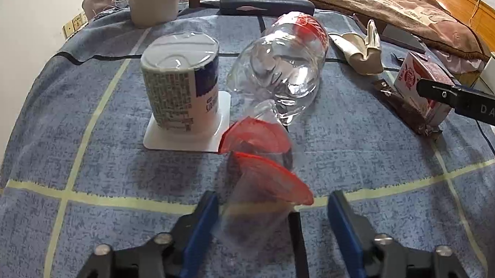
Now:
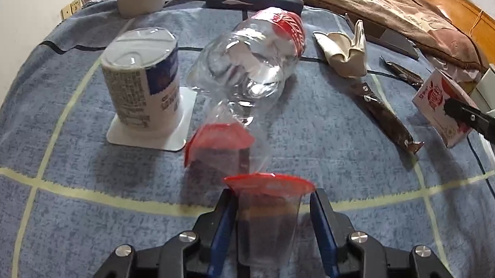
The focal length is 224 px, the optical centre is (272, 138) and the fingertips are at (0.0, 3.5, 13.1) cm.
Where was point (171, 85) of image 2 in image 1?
[215, 87]
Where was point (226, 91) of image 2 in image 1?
[268, 92]
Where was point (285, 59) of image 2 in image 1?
[317, 60]
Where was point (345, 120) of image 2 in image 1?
[370, 114]
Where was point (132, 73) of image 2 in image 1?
[180, 75]
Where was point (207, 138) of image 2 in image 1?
[249, 137]
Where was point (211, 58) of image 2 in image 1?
[254, 60]
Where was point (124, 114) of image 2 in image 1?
[166, 118]
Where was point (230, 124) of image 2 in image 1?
[271, 123]
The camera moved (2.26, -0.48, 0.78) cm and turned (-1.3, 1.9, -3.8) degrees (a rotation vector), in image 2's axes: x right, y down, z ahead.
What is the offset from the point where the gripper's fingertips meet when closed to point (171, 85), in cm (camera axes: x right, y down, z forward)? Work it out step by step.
Same point in image 1: (215, 87)
Lens distortion: too large to triangulate
Estimated depth ~ 11.7 cm
Right of the camera ~ -5.8 cm
Down from the camera ~ -3.1 cm
From the fingertips = (right, down, depth) - fingertips = (-5.8, -3.1, 11.7) - (0.0, 3.5, 13.1) = (-5.8, -6.6, -1.4) cm
If I closed now, would that point be between the fingertips? no
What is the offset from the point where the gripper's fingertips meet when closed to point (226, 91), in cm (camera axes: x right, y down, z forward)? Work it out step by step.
Same point in image 1: (268, 92)
Lens distortion: small
With the camera's turn undone = (268, 92) rotated by (1.3, -1.9, 3.8) degrees = (264, 86)
Parallax in x = 264 - 226 = 38 px
Pixels from centre = 264 - 272 = -8 px
Depth = (focal length * move right - pixels from centre * move ahead) / parallax = (224 * 2.26 - (-8) * 0.78) / 38 = (506.24 - (-6.24)) / 38 = 512.48 / 38 = 13.5 cm
Right of the camera = (x - centre x) * depth / focal length = (226 - 272) * 13.5 / 224 = -2.8 cm
Down from the camera = (y - centre y) * depth / focal length = (91 - 138) * 13.5 / 224 = -2.8 cm
From the fingertips = (right, down, depth) - fingertips = (-2.8, -2.8, 13.5) - (0.0, 3.5, 13.1) = (-2.8, -6.3, 0.4) cm
If I closed now, would that point be between the fingertips? no
